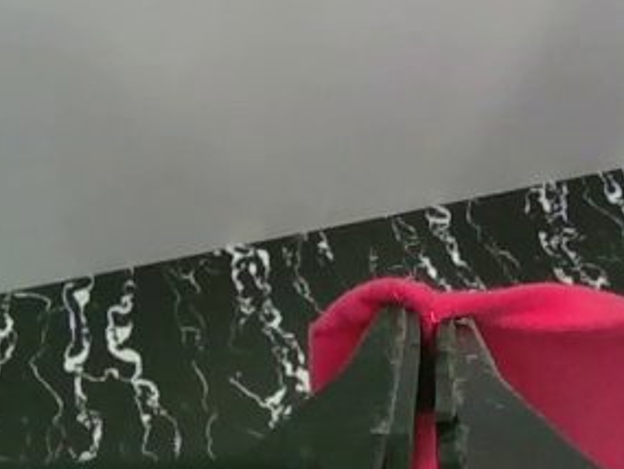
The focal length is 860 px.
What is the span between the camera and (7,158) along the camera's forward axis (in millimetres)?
757

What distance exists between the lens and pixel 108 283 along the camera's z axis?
875mm

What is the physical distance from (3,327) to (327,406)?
2.612 ft

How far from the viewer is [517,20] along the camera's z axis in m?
0.79

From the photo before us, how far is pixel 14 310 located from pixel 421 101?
17.09 inches

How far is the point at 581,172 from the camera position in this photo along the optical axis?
3.233 ft

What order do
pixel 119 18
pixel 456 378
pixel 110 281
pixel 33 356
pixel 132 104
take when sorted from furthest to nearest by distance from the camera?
pixel 110 281 → pixel 33 356 → pixel 132 104 → pixel 119 18 → pixel 456 378

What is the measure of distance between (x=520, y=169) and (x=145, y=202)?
41.0 cm

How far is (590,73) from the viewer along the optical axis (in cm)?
86.7

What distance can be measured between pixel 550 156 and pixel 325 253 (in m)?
0.28

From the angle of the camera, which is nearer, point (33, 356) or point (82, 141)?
point (82, 141)

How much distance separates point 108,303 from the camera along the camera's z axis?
85.8 centimetres

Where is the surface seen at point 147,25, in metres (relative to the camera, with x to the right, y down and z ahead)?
(-0.127, -0.166, 0.696)

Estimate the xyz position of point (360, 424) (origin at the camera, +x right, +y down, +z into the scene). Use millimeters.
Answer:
(5, 20, 91)

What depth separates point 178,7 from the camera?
0.69m

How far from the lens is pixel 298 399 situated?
78.3 cm

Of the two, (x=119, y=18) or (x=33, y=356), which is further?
(x=33, y=356)

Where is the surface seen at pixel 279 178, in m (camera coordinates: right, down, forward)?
(-0.030, -0.056, 0.859)

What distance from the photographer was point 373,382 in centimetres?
10.3

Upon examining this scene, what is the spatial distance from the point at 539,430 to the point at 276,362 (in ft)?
2.40

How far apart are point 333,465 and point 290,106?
72.8 cm

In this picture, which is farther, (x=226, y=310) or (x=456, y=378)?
(x=226, y=310)

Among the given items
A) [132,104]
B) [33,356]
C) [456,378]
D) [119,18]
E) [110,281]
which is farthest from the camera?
[110,281]
